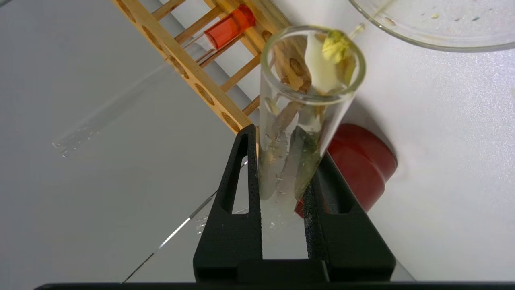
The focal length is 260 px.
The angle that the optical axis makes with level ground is 11 deg.
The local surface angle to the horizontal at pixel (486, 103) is 0 deg.
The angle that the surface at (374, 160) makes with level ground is 87 deg.
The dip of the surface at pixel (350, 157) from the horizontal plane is 89 deg.
